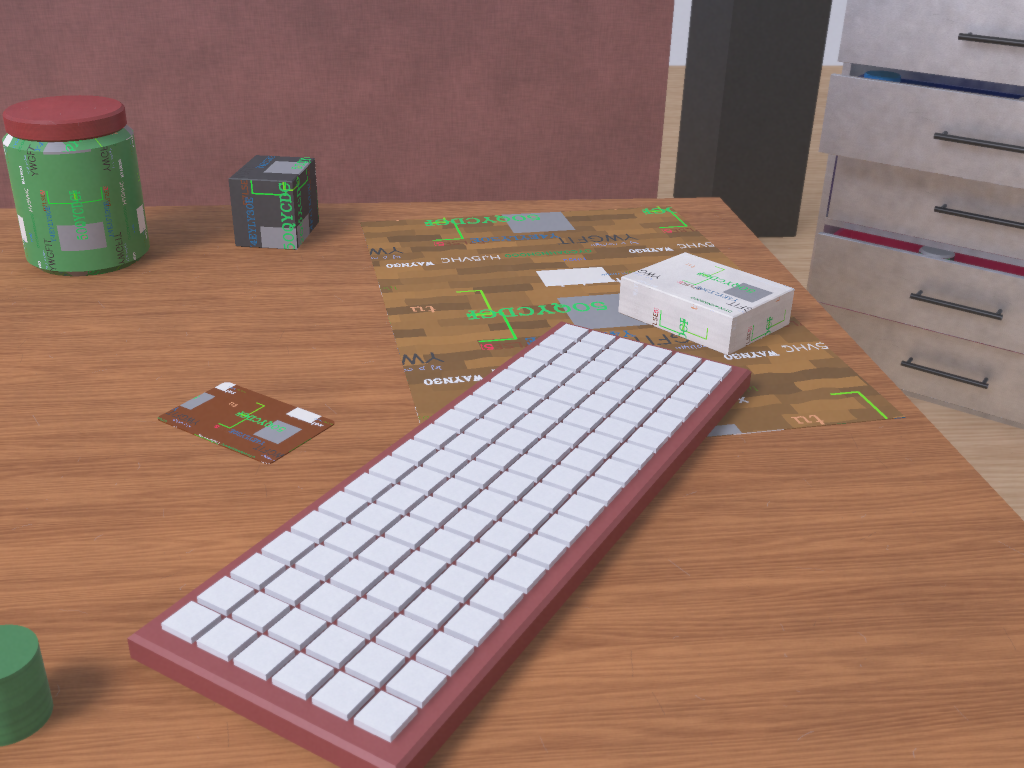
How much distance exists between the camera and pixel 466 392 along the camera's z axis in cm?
59.6

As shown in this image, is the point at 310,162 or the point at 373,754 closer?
the point at 373,754

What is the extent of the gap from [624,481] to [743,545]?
0.06 meters

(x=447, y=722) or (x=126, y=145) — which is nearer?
(x=447, y=722)

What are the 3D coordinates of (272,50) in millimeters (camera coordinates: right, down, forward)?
(-253, -352, 1116)

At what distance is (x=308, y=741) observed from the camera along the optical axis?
37.6 centimetres

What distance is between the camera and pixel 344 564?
45.4cm

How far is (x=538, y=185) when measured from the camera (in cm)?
121.9

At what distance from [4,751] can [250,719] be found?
0.09 meters

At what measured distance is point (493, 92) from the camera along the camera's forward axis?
1164 mm

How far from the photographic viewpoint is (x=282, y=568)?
1.471ft

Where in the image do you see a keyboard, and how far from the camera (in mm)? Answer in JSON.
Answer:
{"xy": [443, 550], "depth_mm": 461}

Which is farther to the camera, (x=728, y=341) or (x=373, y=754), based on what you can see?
(x=728, y=341)

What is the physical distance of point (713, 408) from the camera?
0.59 metres

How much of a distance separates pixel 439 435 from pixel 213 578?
14.6 cm

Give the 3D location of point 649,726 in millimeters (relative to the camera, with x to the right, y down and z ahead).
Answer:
(52, 128, 396)

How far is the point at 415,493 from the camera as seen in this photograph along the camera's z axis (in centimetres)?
49.9

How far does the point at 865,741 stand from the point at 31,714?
1.002ft
